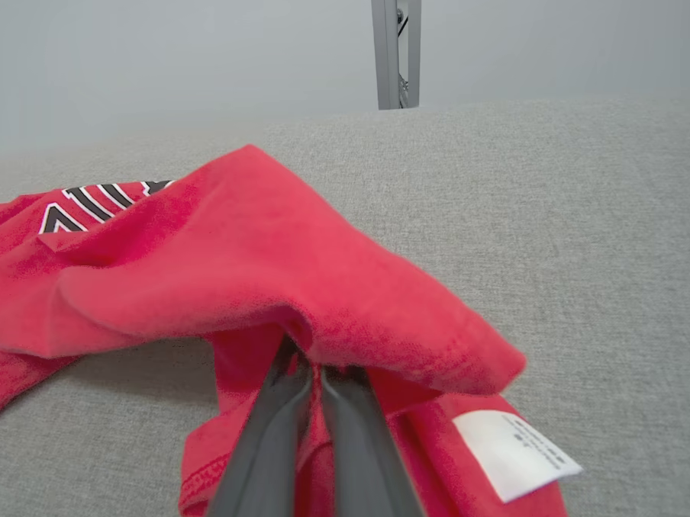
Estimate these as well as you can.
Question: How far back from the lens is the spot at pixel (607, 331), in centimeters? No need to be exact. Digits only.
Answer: 16

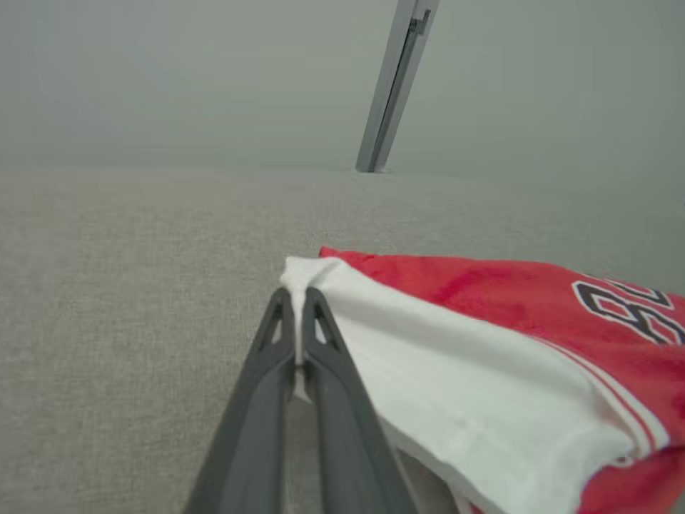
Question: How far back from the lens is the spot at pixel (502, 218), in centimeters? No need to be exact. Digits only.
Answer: 34

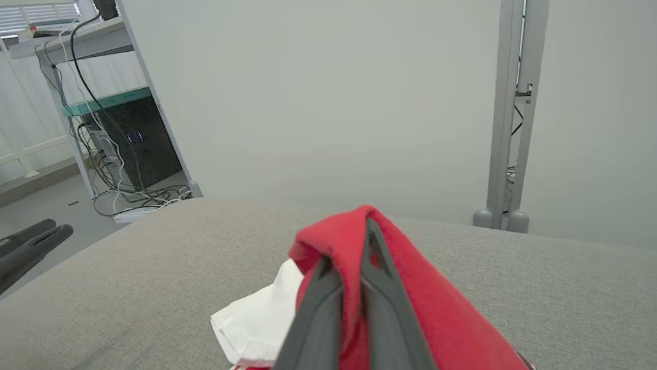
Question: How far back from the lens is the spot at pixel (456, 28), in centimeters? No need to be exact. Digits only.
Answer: 56

